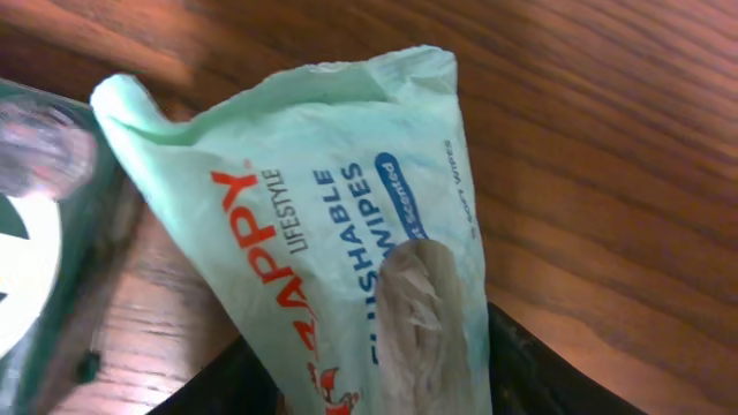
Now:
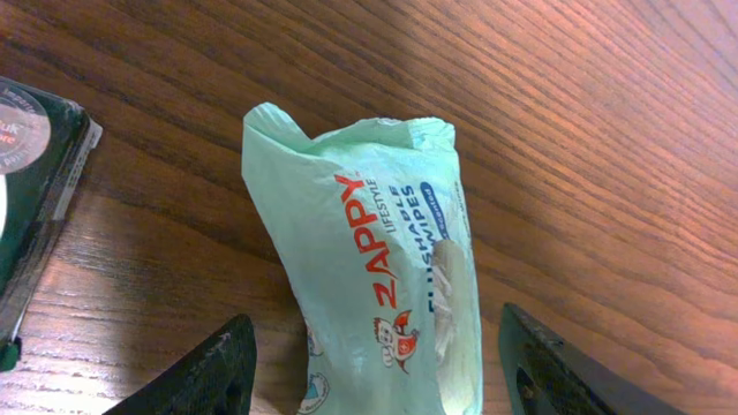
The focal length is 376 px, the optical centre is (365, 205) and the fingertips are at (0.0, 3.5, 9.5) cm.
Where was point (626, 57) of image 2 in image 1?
out of view
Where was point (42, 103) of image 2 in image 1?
[81, 115]
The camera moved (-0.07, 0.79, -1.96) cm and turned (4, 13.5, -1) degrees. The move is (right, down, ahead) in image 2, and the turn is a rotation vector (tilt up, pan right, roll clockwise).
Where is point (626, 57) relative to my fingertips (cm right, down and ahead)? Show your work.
Match in image 1: out of view, so can't triangulate
Depth ≈ 19.9 cm
Right of the camera ≈ 14.0 cm
Down from the camera ≈ -8.0 cm
Offset = (right, down, depth) − fingertips = (14.0, -8.0, 19.9) − (0.0, 3.5, 9.5) = (14.0, -11.5, 10.4) cm
Is that point where the fingertips would close? no
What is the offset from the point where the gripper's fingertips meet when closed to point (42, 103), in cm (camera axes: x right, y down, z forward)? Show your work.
Match in image 1: (81, 115)
Lens distortion: small
Corrected for the turn = (81, 115) rotated by (-4, -13.5, 1) degrees = (-83, 117)
Disparity in x = -83 − 42 = -125 px
Pixels from centre = -83 − 365 = -448 px
Depth = (focal length × move right − pixels from centre × move ahead) ÷ disparity = (376 × (-0.07) − (-448) × (-1.96)) ÷ (-125) = (-26.32 − 878.08) ÷ (-125) = -904.4 ÷ (-125) = 7.2 cm
Right of the camera = (x − centre x) × depth ÷ focal length = (42 − 365) × 7.2 ÷ 376 = -6.2 cm
Down from the camera = (y − centre y) × depth ÷ focal length = (103 − 205) × 7.2 ÷ 376 = -2.0 cm
Offset = (right, down, depth) − fingertips = (-6.2, -2.0, 7.2) − (0.0, 3.5, 9.5) = (-6.2, -5.5, -2.3) cm
Is that point where the fingertips would close? no
